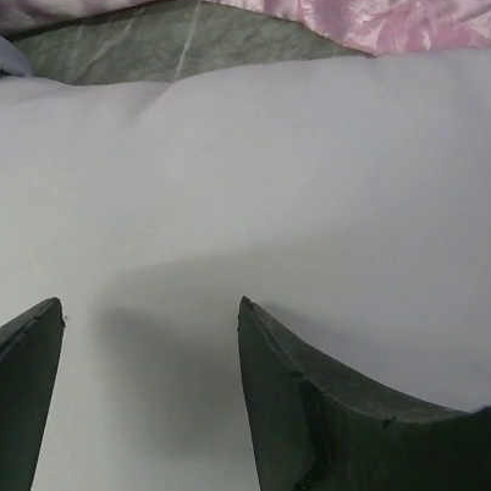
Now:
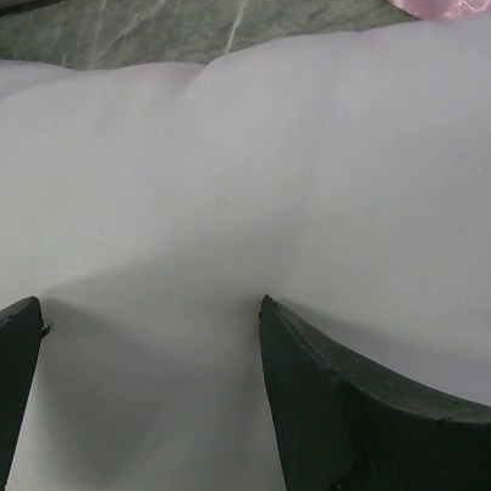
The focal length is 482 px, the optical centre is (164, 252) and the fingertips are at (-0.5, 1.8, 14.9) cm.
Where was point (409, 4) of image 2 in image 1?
[320, 27]
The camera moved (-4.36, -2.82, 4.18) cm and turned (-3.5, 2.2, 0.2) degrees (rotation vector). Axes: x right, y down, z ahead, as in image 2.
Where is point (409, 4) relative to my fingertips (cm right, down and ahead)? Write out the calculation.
Same point in image 1: (320, 27)
Lens distortion: small
Without the rotation = (320, 27) rotated by (3.5, -2.2, -0.2) degrees = (303, -8)
Disparity in x = 303 − 409 = -106 px
Pixels from centre = 303 − 164 = 139 px
Depth = (focal length × move right − pixels from centre × move ahead) / disparity = (482 × (-4.36) − 139 × 4.18) / (-106) = (-2101.52 − 581.02) / (-106) = -2682.54 / (-106) = 25.3 cm
Right of the camera ≈ 13.0 cm
Down from the camera ≈ -13.2 cm
Offset = (right, down, depth) − fingertips = (13.0, -13.2, 25.3) − (-0.5, 1.8, 14.9) = (13.5, -15.0, 10.4) cm
Is that point where the fingertips would close? no
